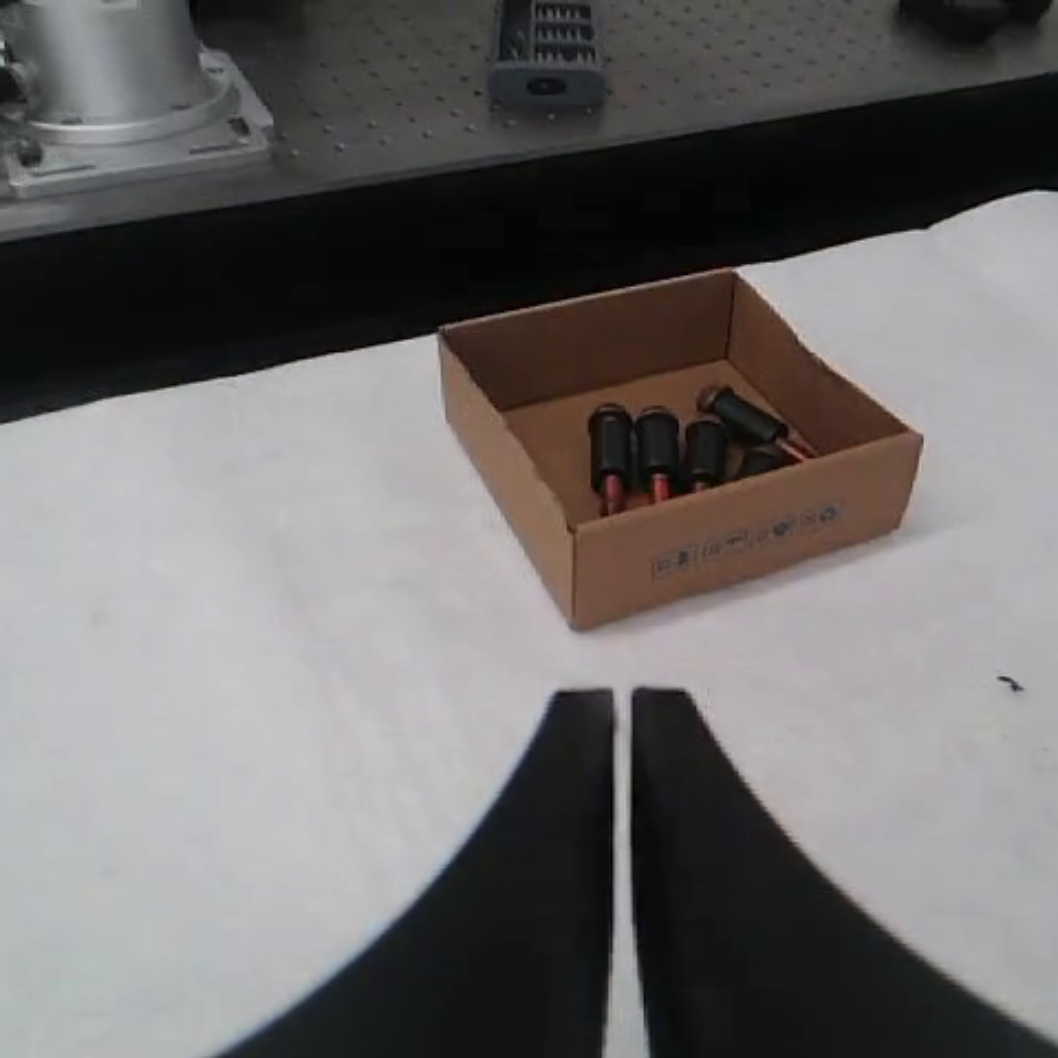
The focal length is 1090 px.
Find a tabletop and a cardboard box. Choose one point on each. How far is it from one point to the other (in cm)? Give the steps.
Tabletop: at (192, 662), depth ≈ 38.3 cm
Cardboard box: at (724, 541), depth ≈ 39.7 cm
Difference across the image ≈ 19.2 cm
Depth difference = 39.7 - 38.3 = 1.4 cm
Total distance = √(difference across the image² + depth difference²) = √(19.2² + 1.4²) = 19.3 cm
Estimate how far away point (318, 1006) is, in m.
0.06
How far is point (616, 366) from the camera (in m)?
0.51
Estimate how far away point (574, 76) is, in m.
0.61
